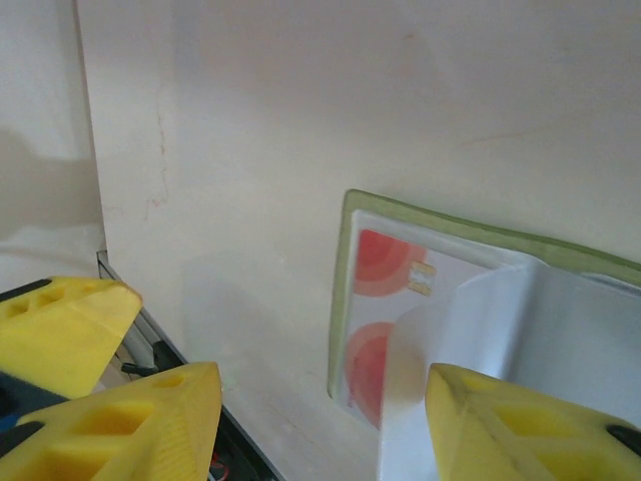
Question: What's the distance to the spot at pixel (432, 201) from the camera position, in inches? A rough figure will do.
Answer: 6

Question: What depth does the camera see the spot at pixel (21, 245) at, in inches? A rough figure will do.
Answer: 19

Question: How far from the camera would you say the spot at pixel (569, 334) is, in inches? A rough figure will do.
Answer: 5

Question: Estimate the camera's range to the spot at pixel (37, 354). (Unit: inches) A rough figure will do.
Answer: 6

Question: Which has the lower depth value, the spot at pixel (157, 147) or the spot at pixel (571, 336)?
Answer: spot at pixel (571, 336)

